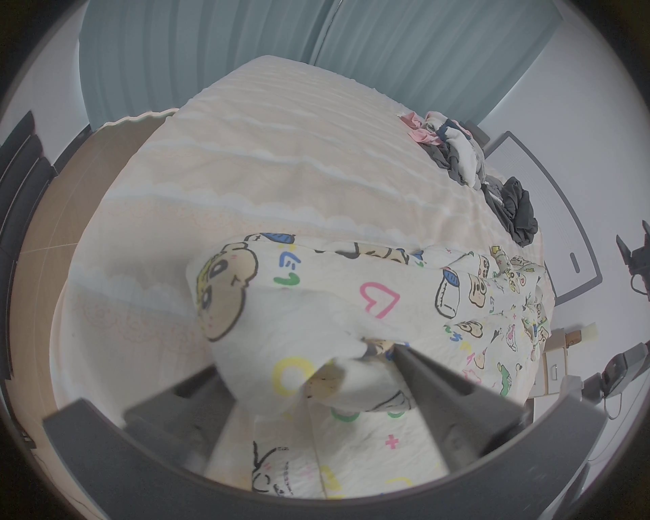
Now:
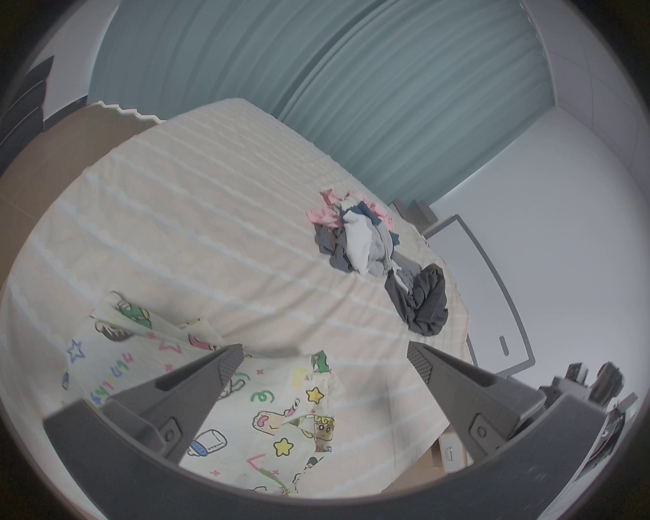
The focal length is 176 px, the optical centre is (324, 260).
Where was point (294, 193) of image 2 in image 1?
[387, 119]
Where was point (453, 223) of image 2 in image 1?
[507, 141]
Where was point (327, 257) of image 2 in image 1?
[446, 171]
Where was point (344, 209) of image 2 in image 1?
[438, 128]
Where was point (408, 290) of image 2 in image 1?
[501, 203]
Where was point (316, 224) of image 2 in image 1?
[421, 144]
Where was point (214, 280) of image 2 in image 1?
[405, 187]
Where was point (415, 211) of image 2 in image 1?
hidden
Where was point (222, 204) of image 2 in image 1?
[355, 126]
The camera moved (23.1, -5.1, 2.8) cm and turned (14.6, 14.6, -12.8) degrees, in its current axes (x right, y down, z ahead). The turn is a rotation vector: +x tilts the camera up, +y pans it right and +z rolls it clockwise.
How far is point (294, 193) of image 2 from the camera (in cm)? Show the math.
Match in image 1: (387, 119)
Lens distortion: too large to triangulate
Depth ≈ 51.8 cm
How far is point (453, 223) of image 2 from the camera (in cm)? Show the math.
Match in image 1: (507, 141)
Lens distortion: too large to triangulate
Depth ≈ 150.1 cm
